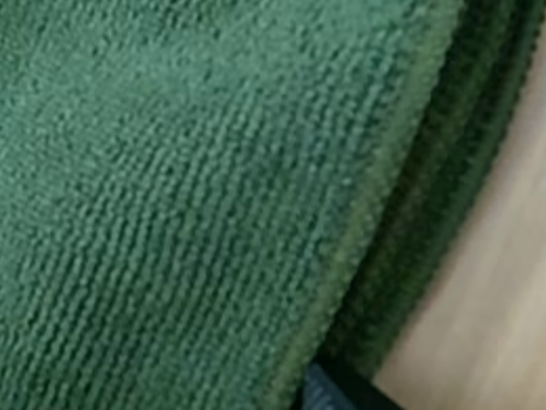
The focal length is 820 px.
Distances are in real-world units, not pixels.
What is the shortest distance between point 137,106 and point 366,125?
0.035 metres

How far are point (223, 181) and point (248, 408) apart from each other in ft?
0.104

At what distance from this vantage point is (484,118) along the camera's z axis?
4.94 inches

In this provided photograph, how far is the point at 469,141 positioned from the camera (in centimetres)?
12.6

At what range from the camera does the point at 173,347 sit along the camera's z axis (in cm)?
11.6

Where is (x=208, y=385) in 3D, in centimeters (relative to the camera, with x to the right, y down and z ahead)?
(-0.9, 2.5, 11.6)

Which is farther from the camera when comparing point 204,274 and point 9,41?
point 9,41

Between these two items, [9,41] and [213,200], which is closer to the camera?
[213,200]

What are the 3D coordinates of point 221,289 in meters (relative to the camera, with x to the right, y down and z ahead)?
(-0.007, 0.012, 0.115)

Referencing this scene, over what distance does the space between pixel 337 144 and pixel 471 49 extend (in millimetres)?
29

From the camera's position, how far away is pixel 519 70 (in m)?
0.125

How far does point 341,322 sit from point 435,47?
43 mm

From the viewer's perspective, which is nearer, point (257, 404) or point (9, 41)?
point (257, 404)

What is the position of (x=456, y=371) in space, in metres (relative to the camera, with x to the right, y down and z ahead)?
(0.026, 0.024, 0.123)

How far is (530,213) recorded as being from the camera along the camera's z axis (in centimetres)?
12.3

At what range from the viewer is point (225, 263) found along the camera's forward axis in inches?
4.51

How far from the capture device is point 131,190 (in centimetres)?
11.7

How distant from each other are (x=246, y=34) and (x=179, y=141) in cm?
2.0

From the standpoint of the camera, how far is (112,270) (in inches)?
4.58

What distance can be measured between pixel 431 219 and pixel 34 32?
0.074m

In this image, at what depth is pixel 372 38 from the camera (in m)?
0.117
